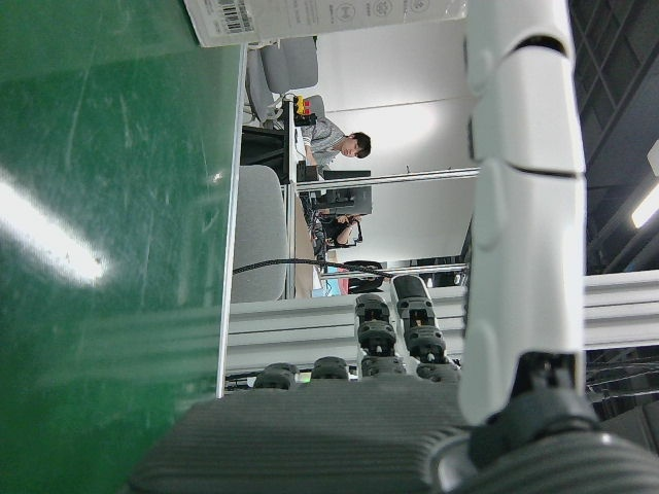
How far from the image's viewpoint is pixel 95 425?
0.504ft

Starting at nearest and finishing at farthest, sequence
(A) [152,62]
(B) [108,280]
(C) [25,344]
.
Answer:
1. (C) [25,344]
2. (B) [108,280]
3. (A) [152,62]

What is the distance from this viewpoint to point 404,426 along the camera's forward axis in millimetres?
84

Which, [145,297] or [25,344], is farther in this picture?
[145,297]

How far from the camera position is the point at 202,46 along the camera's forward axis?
31.3 cm

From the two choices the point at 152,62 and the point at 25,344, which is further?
the point at 152,62

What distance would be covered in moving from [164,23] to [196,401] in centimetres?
20.2

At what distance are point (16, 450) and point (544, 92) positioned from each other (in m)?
0.139

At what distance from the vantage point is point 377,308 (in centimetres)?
22.4

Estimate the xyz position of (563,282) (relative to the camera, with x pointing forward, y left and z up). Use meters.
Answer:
(0.066, -0.032, -0.004)

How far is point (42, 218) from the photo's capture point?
133 mm

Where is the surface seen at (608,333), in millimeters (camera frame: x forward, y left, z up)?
(421, -245, -74)

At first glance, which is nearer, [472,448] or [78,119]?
[472,448]

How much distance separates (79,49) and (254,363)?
32.3 centimetres

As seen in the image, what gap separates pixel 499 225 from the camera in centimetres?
7.0

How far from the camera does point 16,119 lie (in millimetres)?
124

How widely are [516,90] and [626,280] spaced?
435 mm

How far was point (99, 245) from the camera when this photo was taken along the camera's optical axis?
0.164 m

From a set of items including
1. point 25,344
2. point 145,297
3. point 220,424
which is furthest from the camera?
point 145,297

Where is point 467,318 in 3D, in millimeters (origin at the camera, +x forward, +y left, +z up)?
(74, -21, -11)

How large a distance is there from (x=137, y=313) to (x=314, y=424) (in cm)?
12.9

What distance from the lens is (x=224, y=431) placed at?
0.084 metres

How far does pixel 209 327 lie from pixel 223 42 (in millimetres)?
182
